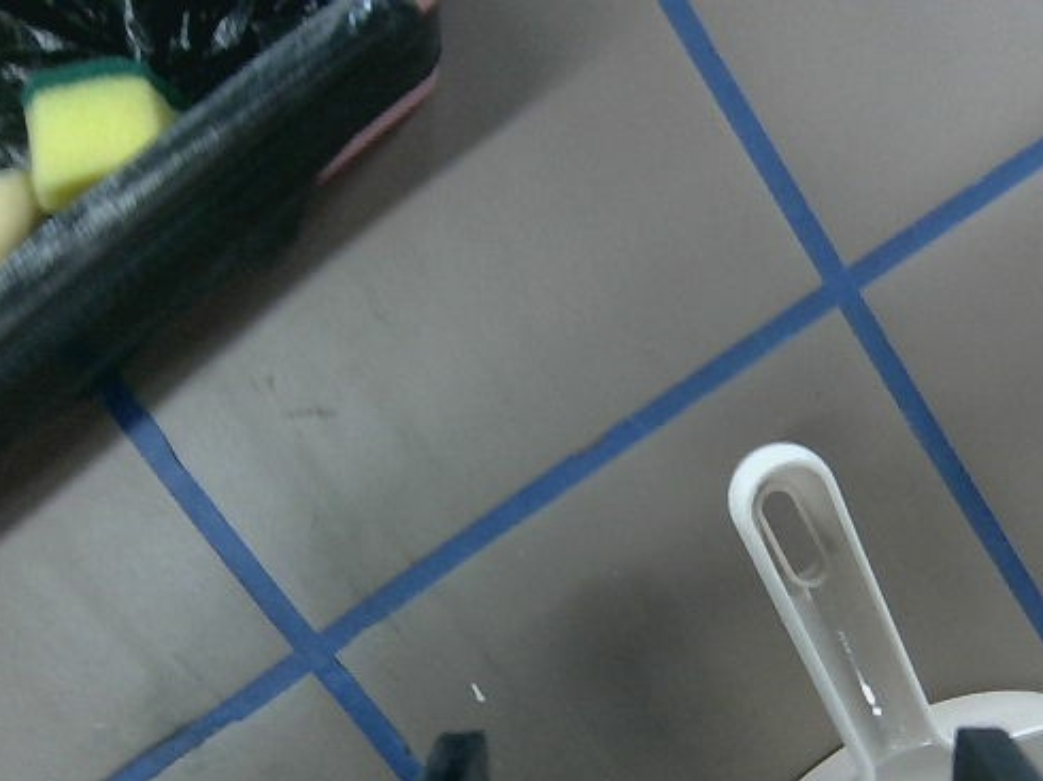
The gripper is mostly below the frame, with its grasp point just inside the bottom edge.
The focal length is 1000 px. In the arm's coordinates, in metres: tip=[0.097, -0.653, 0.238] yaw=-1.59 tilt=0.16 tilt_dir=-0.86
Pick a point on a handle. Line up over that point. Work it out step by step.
Handle: pixel (818, 575)
Where the gripper would land: (625, 554)
Gap right in the image ~ 0.074 m
Gap up in the image ~ -0.011 m
Image right, in the arm's axes = (cos(yaw), sin(yaw)) = (cos(-1.59), sin(-1.59)) = (-0.019, -1.000)
Image up, in the arm's axes = (-sin(yaw), cos(yaw)) = (1.000, -0.019)
Move = gap right * image right + gap up * image up = 0.074 * (-0.019, -1.000) + (-0.011) * (1.000, -0.019) = (-0.012, -0.074) m
New position = tip + move = (0.097, -0.653) + (-0.012, -0.074) = (0.085, -0.727) m
Distance to move = sqrt((-0.012)**2 + (-0.074)**2) = 0.075 m
Lined up before the move (within 0.02 m)? 0.075 >= 0.02, so no
